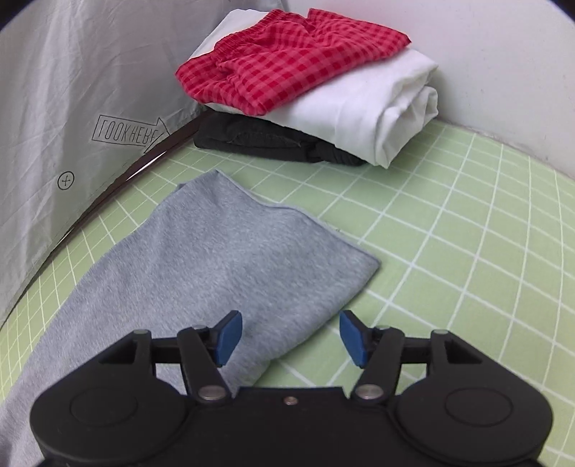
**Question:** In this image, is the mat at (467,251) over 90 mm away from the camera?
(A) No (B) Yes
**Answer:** B

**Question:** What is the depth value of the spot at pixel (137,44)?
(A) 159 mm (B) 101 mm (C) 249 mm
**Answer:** C

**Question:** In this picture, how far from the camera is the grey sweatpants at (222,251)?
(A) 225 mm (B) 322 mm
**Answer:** A

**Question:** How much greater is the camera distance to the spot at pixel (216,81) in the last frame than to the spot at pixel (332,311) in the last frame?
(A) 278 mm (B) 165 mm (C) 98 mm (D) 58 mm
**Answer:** C

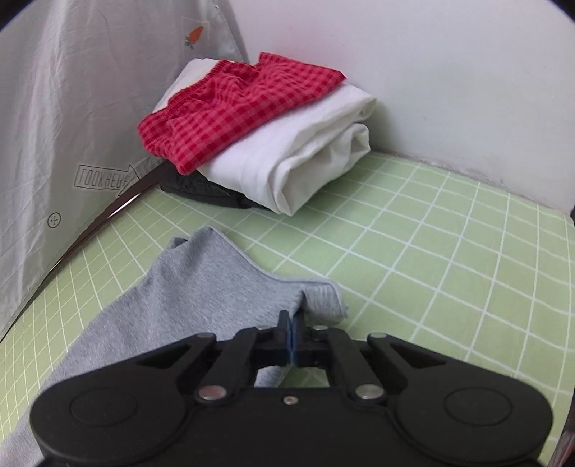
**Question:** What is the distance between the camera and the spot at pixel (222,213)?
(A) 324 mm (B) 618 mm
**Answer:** A

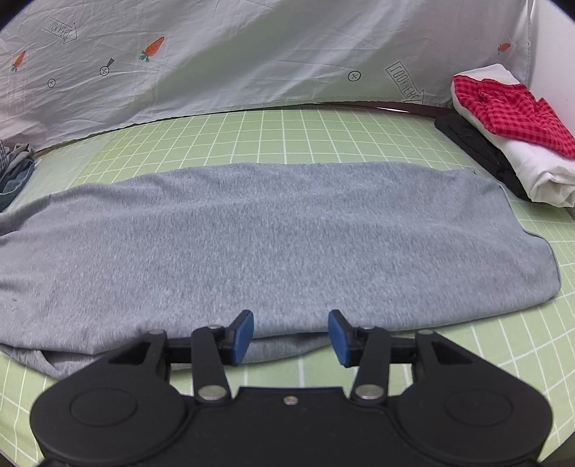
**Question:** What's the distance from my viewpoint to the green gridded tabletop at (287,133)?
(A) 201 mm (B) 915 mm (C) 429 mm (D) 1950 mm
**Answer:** C

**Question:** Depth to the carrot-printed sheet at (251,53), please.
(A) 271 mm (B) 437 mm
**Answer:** B

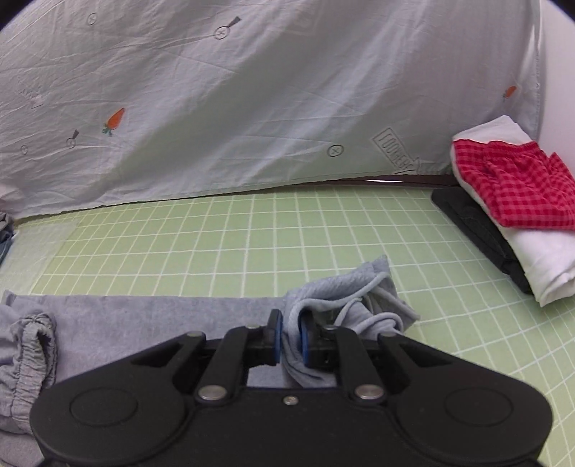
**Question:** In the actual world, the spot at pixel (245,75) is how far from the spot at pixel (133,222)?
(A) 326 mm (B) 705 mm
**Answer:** A

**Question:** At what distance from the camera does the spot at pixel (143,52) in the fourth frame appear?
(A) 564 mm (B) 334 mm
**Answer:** B

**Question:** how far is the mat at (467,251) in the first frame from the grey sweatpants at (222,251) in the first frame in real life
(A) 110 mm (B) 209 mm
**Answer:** B

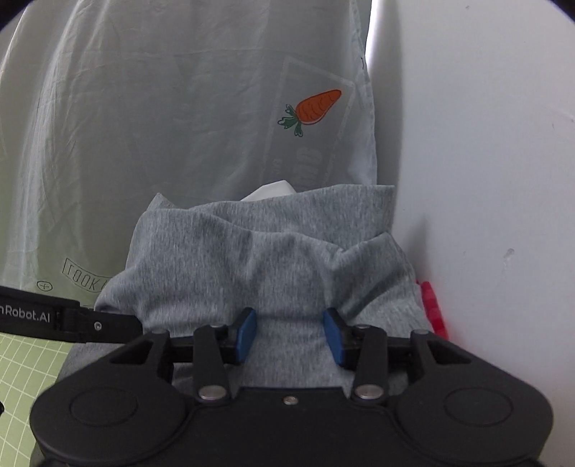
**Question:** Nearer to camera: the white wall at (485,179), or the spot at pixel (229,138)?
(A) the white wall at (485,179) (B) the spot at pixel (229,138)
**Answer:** A

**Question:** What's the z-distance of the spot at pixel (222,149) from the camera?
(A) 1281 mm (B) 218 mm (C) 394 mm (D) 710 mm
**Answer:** B

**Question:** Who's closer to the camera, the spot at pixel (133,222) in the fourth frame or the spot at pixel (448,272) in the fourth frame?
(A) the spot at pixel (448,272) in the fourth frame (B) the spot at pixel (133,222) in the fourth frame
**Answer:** A

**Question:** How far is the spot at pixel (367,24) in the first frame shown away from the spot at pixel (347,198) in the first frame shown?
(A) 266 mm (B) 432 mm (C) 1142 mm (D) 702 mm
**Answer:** A

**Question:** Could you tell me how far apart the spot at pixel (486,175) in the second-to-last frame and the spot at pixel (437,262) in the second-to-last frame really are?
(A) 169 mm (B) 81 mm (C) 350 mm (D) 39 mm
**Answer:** A

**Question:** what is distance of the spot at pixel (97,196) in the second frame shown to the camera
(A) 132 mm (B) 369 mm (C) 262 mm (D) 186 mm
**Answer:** B

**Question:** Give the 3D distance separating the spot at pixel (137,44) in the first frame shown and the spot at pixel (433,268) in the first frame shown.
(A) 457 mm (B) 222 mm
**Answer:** A

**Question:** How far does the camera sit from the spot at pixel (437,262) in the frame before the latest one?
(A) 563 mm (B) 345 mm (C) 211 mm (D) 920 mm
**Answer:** B

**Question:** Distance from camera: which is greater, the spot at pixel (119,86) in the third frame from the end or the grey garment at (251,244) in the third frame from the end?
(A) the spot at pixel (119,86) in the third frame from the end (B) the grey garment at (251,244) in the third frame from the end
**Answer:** A

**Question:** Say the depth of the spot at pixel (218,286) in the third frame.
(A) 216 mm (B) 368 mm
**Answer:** A

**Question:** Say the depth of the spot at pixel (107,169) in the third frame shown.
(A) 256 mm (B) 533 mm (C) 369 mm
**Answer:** C

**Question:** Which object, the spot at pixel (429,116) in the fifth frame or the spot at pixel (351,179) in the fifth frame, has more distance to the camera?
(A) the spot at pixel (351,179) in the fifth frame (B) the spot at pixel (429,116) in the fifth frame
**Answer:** A

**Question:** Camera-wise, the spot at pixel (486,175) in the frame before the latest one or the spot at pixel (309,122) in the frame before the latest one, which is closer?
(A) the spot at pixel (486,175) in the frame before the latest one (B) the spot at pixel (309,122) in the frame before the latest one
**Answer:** A

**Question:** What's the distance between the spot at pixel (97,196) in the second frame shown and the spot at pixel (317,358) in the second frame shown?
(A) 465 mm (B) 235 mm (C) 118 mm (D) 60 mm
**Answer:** A

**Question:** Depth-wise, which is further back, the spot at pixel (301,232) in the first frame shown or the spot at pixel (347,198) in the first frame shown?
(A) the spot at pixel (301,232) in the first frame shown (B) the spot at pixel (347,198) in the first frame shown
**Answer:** B

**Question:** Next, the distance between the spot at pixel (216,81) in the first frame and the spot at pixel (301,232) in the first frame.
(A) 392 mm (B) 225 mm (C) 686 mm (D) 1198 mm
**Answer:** B

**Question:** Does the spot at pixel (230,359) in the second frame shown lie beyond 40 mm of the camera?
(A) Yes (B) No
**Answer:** A

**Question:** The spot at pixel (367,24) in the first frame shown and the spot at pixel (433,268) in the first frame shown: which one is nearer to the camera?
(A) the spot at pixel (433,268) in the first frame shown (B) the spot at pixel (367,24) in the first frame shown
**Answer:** A

